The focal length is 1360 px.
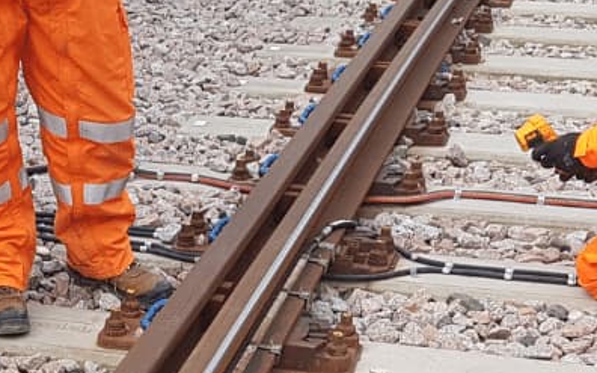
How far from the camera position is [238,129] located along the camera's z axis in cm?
529

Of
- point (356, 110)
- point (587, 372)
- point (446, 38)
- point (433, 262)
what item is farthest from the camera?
point (446, 38)

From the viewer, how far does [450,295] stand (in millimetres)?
3796

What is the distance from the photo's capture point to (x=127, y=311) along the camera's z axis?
3539mm

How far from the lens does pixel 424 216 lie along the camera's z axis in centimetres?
438

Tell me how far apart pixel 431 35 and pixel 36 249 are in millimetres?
2316

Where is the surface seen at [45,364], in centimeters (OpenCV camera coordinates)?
(-63, 44, 346)

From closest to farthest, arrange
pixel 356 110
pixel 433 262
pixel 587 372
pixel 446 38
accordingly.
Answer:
pixel 587 372, pixel 433 262, pixel 356 110, pixel 446 38

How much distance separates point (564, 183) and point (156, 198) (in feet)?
4.61

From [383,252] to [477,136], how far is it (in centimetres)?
134

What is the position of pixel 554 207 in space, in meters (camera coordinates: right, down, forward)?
(0.84, 0.07, 4.45)

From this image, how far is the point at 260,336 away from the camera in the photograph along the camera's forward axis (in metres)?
3.38

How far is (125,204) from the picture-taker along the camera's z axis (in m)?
3.97

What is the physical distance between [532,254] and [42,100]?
59.7 inches

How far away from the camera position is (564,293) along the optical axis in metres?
3.83

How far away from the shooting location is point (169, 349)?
3.15m

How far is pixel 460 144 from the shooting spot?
5.04 meters

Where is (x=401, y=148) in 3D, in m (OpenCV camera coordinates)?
(0.38, -0.14, 4.98)

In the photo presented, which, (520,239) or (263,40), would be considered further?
(263,40)

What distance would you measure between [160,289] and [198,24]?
3.27 m

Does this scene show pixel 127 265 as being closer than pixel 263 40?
Yes

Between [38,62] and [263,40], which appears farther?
[263,40]

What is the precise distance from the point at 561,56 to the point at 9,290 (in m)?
3.43
